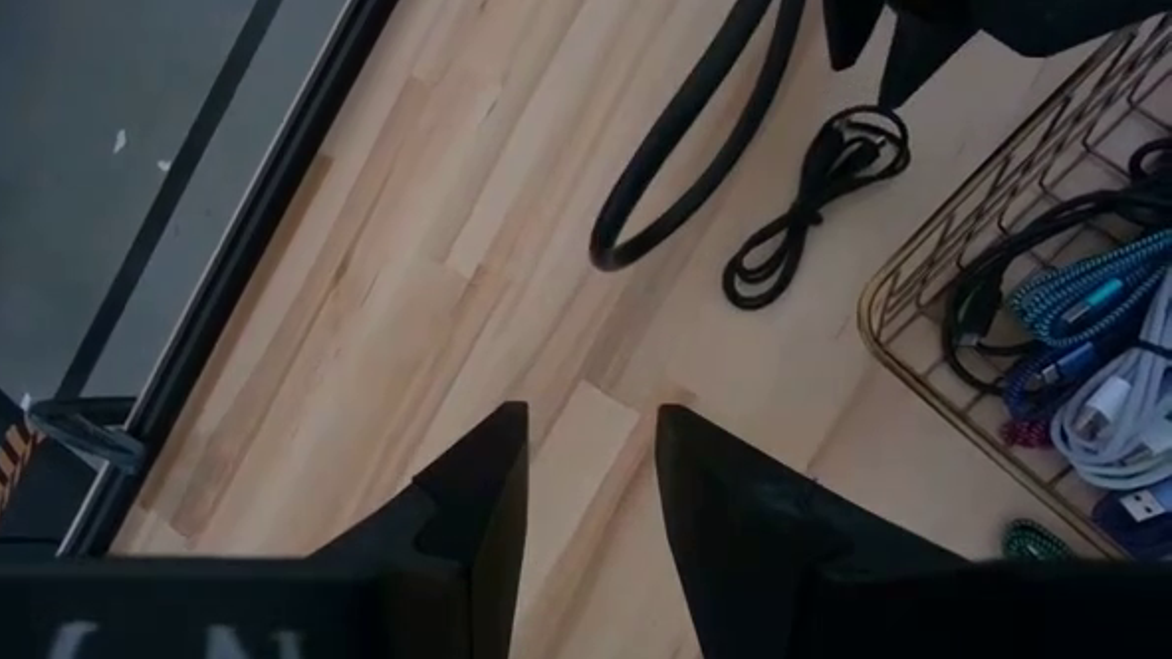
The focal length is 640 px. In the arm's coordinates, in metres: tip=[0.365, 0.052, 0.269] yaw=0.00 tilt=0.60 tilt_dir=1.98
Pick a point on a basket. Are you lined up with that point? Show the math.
Basket: at (1059, 159)
Where the gripper would land if lowered vertically: (688, 448)
Gap right in the image ≈ 0.201 m
Gap up in the image ≈ 0.149 m
Image right, in the arm's axes = (cos(yaw), sin(yaw)) = (cos(0.00), sin(0.00)) = (1.000, 0.000)
Image up, in the arm's axes = (-sin(yaw), cos(yaw)) = (0.000, 1.000)
Move = gap right × image right + gap up × image up = 0.201 × (1.000, 0.000) + 0.149 × (0.000, 1.000) = (0.201, 0.149) m
New position = tip + move = (0.365, 0.052) + (0.201, 0.149) = (0.566, 0.201) m
Length of the move = √(0.201² + 0.149²) = 0.250 m
Lined up (within 0.02 m)? 0.250 ≥ 0.02, so no
